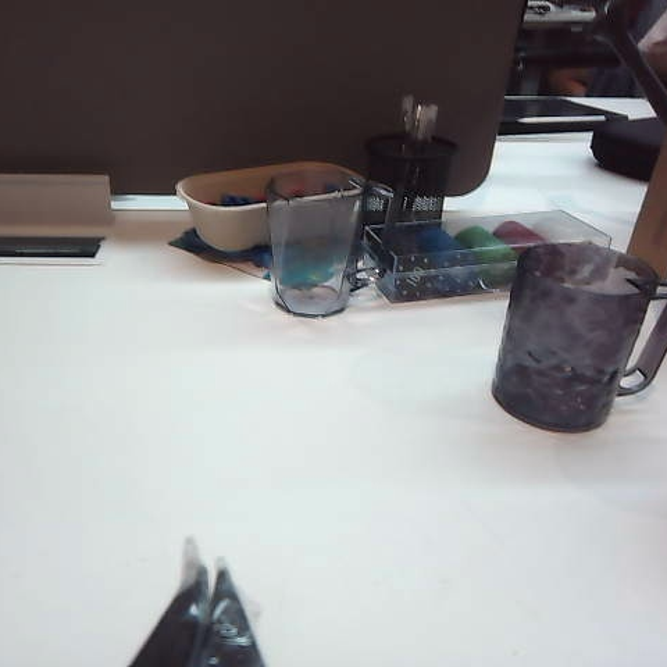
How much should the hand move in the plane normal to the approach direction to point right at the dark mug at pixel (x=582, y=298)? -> 17.9 cm to the right, then 8.7 cm down.
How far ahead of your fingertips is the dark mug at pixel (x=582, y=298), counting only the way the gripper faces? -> Roughly 25.2 cm.
